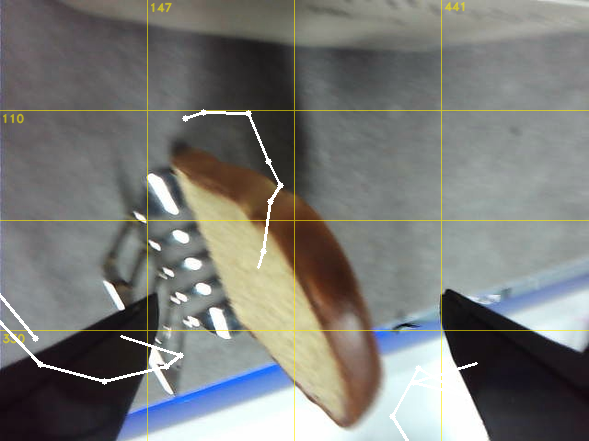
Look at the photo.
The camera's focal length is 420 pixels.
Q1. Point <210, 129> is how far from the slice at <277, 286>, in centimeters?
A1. 12.3 cm

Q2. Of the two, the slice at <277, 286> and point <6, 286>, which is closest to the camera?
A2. the slice at <277, 286>

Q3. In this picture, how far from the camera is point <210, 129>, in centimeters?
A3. 24.3 cm

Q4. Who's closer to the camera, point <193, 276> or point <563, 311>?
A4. point <193, 276>

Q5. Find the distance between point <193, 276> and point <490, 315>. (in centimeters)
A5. 19.6 cm

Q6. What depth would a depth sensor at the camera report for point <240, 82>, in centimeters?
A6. 24.0 cm

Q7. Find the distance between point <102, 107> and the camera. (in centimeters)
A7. 22.3 cm

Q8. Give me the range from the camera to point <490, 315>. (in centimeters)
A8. 11.0 cm

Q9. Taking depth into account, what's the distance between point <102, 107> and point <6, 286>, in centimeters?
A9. 11.5 cm

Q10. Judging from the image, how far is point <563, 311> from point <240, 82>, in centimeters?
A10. 34.9 cm

